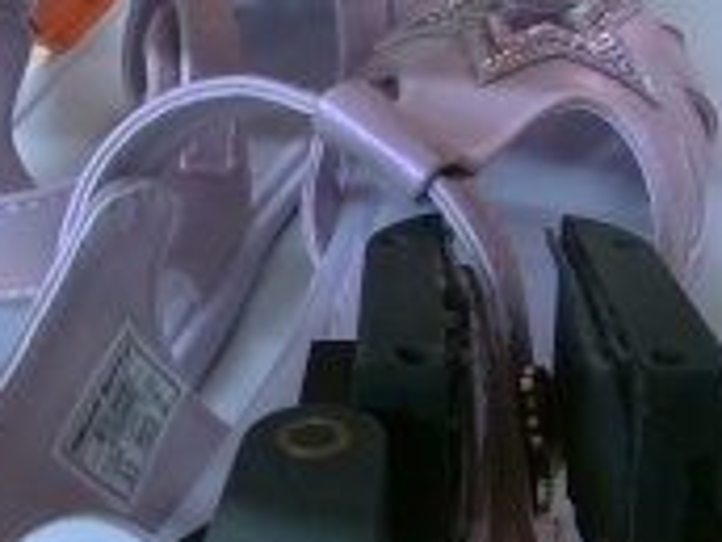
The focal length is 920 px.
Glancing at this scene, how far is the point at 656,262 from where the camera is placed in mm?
92

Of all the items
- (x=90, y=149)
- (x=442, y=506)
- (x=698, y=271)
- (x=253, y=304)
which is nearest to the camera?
(x=442, y=506)

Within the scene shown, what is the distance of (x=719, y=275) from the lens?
0.539 feet

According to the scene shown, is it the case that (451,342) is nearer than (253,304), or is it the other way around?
(451,342)

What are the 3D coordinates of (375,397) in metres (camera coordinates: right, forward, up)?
(0.001, 0.076, -0.010)

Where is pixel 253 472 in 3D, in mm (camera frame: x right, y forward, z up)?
(-7, 67, -14)

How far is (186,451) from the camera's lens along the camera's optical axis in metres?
0.145

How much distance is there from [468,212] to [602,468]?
31 mm

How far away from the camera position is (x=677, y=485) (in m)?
0.074

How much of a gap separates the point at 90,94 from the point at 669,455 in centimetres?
21.9

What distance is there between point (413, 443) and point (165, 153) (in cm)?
6.2

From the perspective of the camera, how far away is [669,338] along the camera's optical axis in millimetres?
77

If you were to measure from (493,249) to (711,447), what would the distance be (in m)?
0.032

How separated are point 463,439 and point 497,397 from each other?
1.3 cm

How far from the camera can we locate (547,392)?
0.307 feet

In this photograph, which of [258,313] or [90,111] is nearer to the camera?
[258,313]

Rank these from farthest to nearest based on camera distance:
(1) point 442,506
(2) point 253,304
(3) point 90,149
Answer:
(3) point 90,149 > (2) point 253,304 > (1) point 442,506

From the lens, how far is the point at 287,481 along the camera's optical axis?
0.065m

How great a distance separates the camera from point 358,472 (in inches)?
2.59

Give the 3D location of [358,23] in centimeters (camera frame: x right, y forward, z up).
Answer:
(0.0, 19.0, 5.2)

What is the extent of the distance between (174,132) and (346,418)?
5.7 cm

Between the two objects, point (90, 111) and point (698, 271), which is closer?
point (698, 271)

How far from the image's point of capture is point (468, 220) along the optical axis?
97 mm
